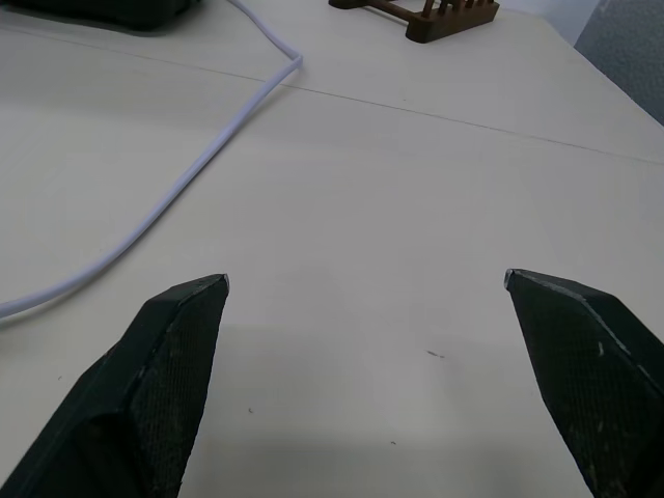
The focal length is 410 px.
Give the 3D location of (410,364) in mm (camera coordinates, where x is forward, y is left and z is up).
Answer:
(132, -27, -37)

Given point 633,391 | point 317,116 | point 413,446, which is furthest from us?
point 317,116

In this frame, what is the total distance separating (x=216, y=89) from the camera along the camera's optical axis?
24.2cm

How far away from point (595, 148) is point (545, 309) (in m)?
0.261

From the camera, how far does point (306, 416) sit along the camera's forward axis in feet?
0.367

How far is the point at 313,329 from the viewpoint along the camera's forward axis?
0.132 meters

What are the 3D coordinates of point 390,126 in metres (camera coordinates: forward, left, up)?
(0.254, -0.040, 0.076)

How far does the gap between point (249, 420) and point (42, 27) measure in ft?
0.960

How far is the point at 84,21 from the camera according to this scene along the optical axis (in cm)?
27.6

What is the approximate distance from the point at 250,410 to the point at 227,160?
12.7 cm

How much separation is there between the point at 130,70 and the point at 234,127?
0.278 feet

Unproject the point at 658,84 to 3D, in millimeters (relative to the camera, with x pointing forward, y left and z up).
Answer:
(455, -373, 185)

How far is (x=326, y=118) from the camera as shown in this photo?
0.243 metres

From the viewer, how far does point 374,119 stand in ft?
0.840

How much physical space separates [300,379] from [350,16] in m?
0.385

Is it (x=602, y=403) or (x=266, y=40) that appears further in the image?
(x=266, y=40)

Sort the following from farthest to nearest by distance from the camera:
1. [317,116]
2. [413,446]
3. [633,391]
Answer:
[317,116]
[413,446]
[633,391]

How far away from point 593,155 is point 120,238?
11.68 inches

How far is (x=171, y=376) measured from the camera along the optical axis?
0.223ft

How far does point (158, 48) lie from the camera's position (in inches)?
10.57

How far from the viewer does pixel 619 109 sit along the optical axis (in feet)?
1.152

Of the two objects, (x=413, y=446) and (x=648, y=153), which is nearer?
(x=413, y=446)

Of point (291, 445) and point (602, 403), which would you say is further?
point (291, 445)
